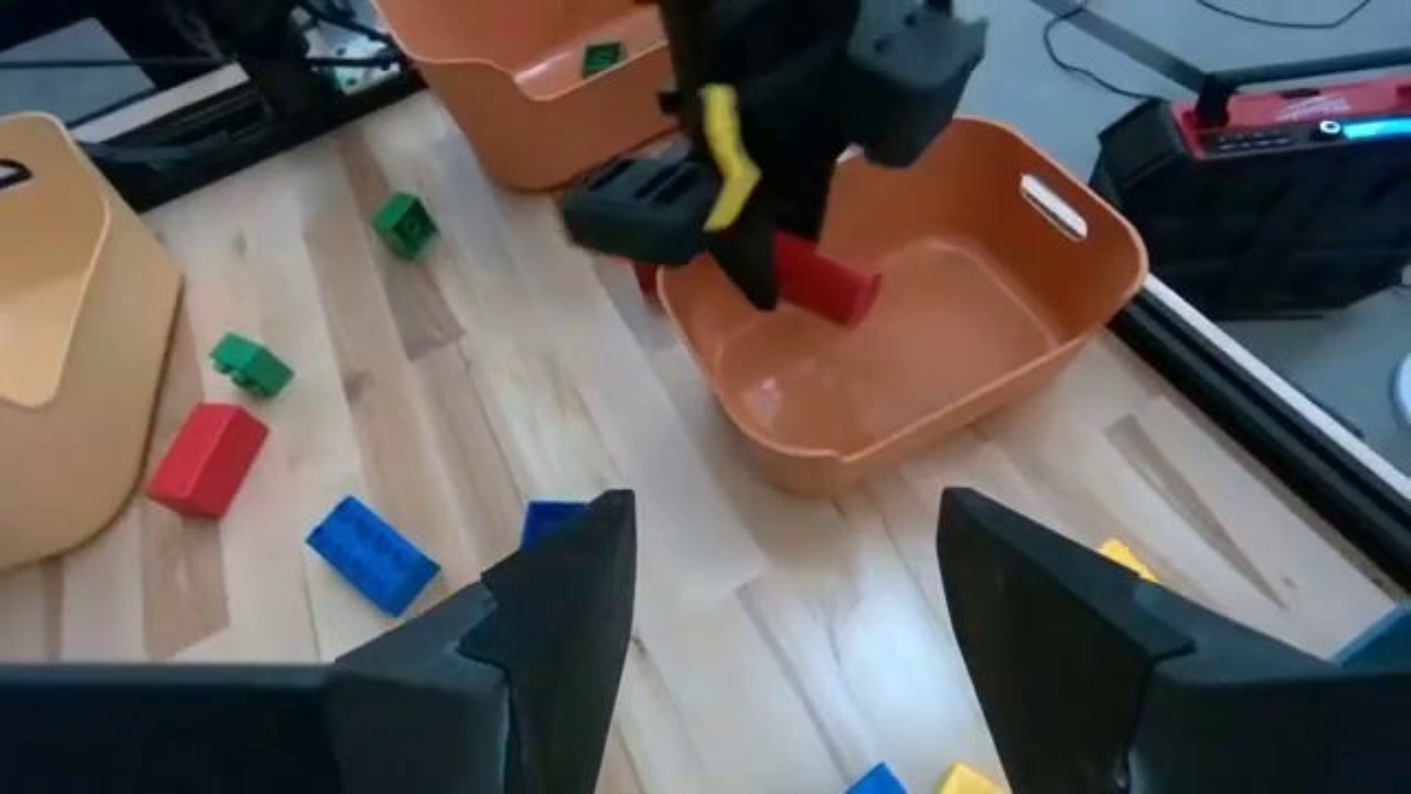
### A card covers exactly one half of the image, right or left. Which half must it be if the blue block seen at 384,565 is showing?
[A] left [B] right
B

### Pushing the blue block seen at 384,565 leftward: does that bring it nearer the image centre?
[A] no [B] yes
A

